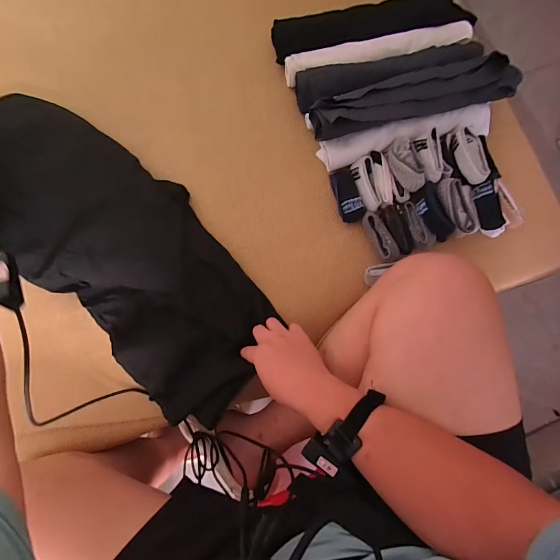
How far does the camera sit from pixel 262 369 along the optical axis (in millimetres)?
444

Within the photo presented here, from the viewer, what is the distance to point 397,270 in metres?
0.45

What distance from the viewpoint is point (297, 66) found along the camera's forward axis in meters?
0.56

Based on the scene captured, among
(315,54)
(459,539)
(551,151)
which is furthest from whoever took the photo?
(551,151)

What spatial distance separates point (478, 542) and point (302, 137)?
0.59 metres

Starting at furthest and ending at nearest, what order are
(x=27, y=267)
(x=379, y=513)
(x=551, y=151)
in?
(x=551, y=151) → (x=27, y=267) → (x=379, y=513)

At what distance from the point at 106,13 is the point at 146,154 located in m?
0.34

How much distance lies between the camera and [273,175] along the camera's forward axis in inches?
23.34

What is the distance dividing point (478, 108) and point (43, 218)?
720 millimetres

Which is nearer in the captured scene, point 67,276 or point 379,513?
point 379,513

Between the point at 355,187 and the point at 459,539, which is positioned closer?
the point at 459,539

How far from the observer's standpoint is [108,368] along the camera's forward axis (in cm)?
53.6

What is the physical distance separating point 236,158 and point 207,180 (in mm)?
67

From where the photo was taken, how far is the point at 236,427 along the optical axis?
601mm

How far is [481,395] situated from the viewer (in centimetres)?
37.9

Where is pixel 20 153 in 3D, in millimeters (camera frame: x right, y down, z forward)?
(-407, -198, 521)

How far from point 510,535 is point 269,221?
48.5 centimetres

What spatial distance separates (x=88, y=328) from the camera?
54.0cm

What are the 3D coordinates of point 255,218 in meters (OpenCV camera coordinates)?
(-0.042, -0.107, 0.577)

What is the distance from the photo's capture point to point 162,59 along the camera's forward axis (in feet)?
2.08

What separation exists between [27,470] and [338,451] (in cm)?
38.5

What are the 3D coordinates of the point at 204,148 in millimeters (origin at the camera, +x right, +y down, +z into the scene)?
(-139, -242, 609)
